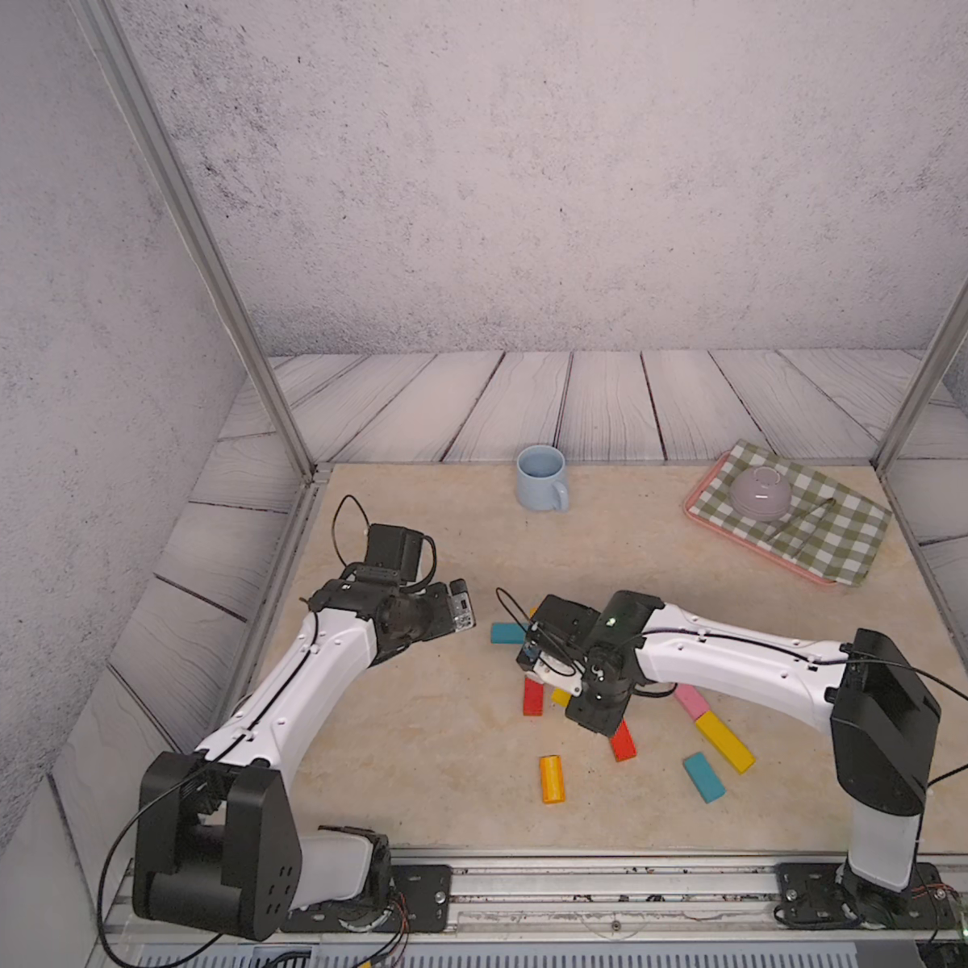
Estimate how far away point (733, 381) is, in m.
1.134
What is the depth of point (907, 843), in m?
0.561
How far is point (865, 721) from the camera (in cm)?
45.0
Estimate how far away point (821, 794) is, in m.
0.831
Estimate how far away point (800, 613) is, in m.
1.014
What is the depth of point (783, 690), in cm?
49.6
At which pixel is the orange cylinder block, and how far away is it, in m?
(552, 768), 0.842 m
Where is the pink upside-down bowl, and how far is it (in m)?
(759, 494), 1.125 m
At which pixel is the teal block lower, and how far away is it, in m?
(698, 769), 0.848 m
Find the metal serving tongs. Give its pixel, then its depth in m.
(826, 504), 1.158 m
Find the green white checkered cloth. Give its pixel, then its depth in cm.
(830, 531), 111.4 cm
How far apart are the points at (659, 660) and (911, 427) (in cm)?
88.6
